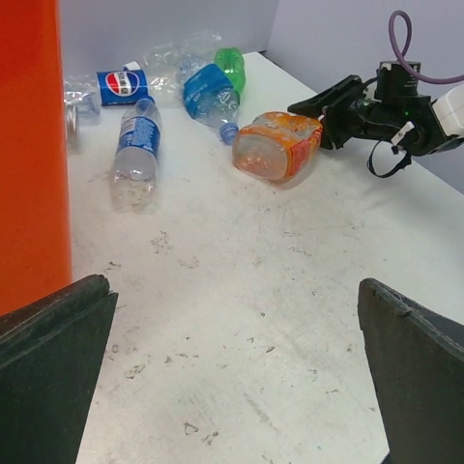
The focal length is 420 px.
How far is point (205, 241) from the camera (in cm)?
55.6
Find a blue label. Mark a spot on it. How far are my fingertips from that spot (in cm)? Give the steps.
Where the fingertips would meet: pixel (232, 284), depth ≈ 14.9 cm
Blue label: pixel (208, 82), depth ≈ 72.0 cm
Ahead = object depth − fingertip depth = 72.0 − 14.9 = 57.1 cm
Right of the fingertips ≈ -6.2 cm
Down from the fingertips ≈ -28.4 cm
Total distance = √(ahead² + right² + down²) = √(57.1² + (-6.2)² + (-28.4)²) = 64.1 cm
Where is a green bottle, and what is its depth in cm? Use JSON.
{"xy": [227, 57], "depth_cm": 79.0}
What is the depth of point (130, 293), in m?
0.481
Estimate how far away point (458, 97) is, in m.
0.524
